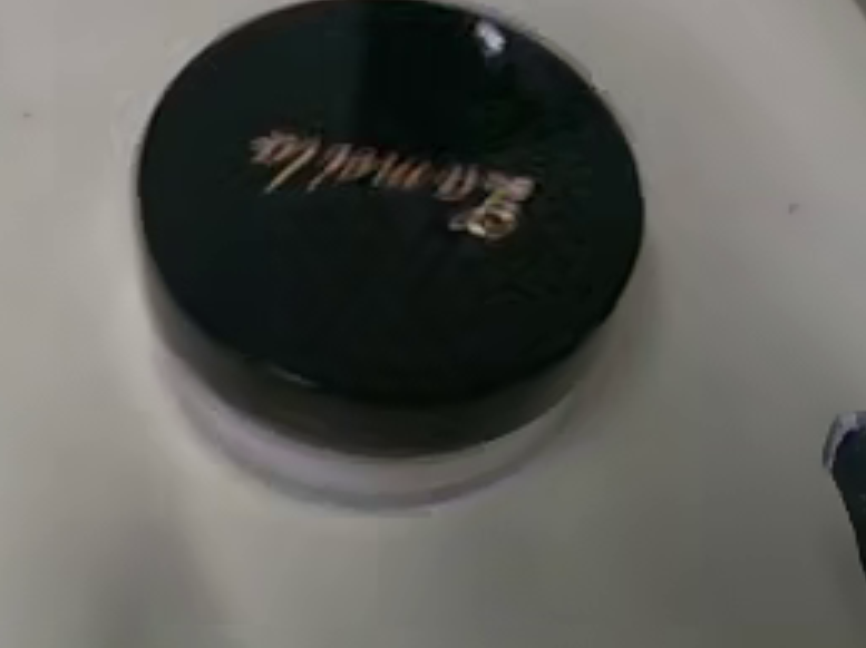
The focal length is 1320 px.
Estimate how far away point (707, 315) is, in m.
0.152
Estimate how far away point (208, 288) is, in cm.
12.6
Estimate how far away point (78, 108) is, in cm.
16.8
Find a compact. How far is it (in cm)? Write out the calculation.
Location: (386, 192)
Endpoints: (145, 252), (636, 252)
Size in pixels = 636 - 145 = 491 px
Physical size ≈ 4.8 cm
Distance = focal length × physical size / size in pixels = 1320 × 4.8 / 491 = 12.9 cm
